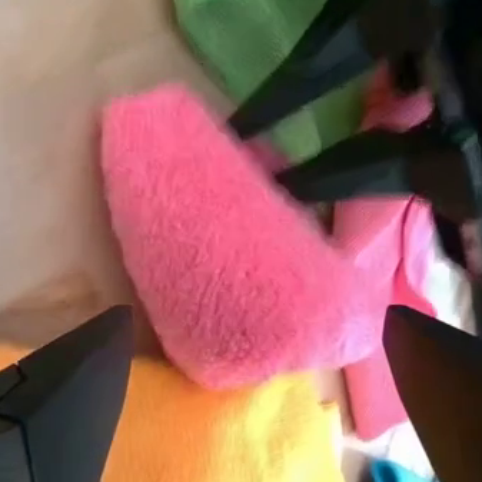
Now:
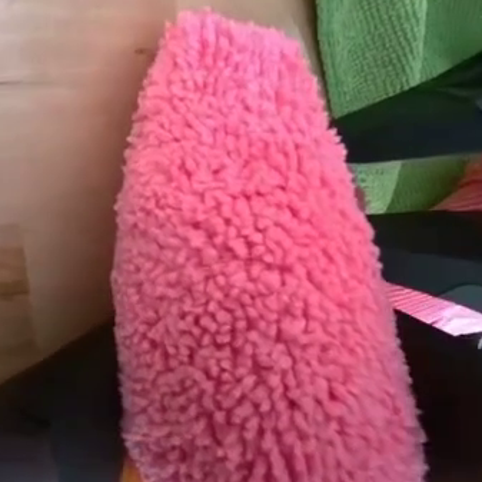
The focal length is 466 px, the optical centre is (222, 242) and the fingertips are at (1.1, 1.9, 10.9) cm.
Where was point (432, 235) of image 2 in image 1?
[333, 159]
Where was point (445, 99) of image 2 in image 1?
[282, 78]
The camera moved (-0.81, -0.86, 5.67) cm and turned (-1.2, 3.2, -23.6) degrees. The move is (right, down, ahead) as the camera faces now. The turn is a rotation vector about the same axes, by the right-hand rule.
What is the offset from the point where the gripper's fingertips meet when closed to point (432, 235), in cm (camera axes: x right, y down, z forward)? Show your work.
Same point in image 1: (333, 159)
Lens distortion: small
Without the rotation = (333, 159) rotated by (1.2, -3.2, 23.6) degrees = (332, 196)
Shift in x = 332 - 432 = -100 px
Pixels from centre = 332 - 222 = 110 px
Depth = (focal length · move right - pixels from centre · move ahead) / shift = (466 · (-0.81) - 110 · 5.67) / (-100) = (-377.46 - 623.7) / (-100) = -1001.16 / (-100) = 10.0 cm
Right of the camera = (x - centre x) · depth / focal length = (432 - 222) · 10.0 / 466 = 4.5 cm
Down from the camera = (y - centre y) · depth / focal length = (235 - 242) · 10.0 / 466 = -0.2 cm
From the fingertips = (right, down, depth) - fingertips = (4.5, -0.2, 10.0) - (1.1, 1.9, 10.9) = (3.4, -2.1, -0.9) cm
Between the fingers? no
